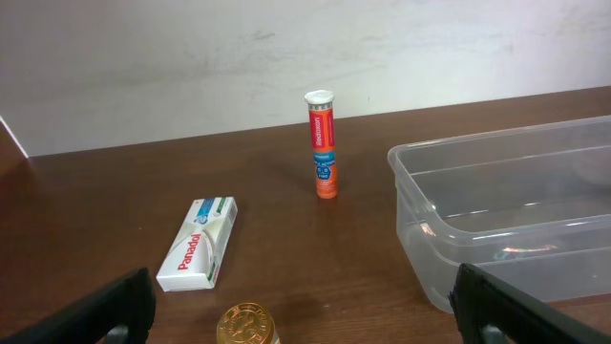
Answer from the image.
Suppose a cable pulls the white cap at (319, 96) and the gold-lidded jar toward the lens at the same speed. Does the gold-lidded jar arrive first? yes
A helper must lay a rope straight from the camera to one object. Which requires the shortest rope, the white cap at (319, 96) or the gold-lidded jar? the gold-lidded jar
If this photo were printed on thin paper, held up to a light and viewed from the back, on which side would the container at (503, 191) be: left or right? left
